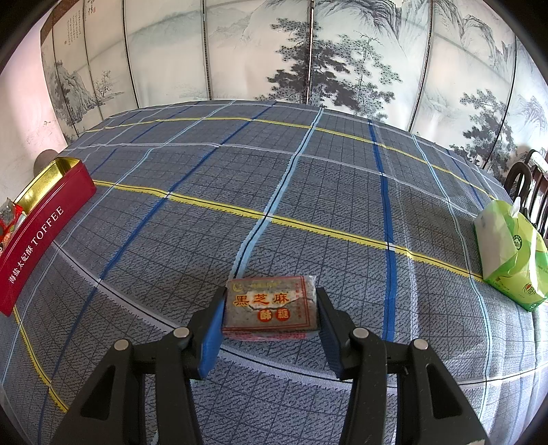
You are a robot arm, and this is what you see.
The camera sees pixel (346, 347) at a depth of 6.9 centimetres.
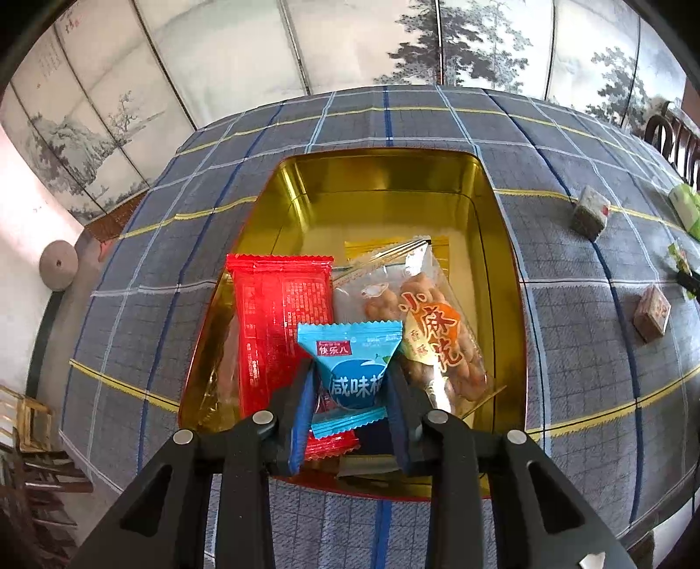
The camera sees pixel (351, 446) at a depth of 12.2 centimetres.
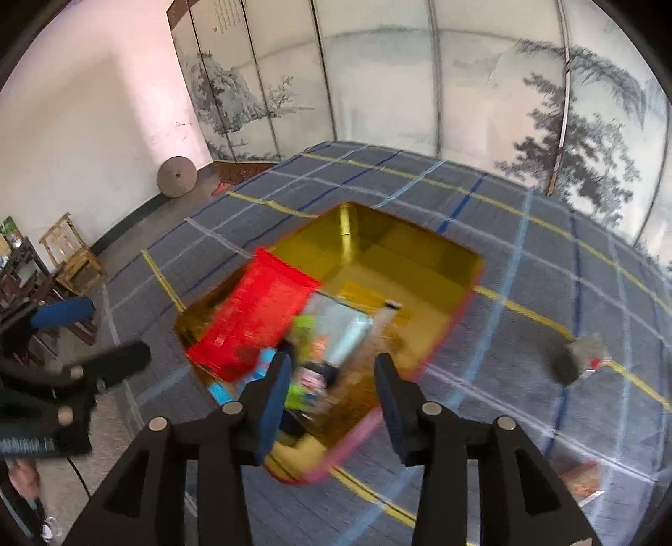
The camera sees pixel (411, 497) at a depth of 12.7 centimetres.
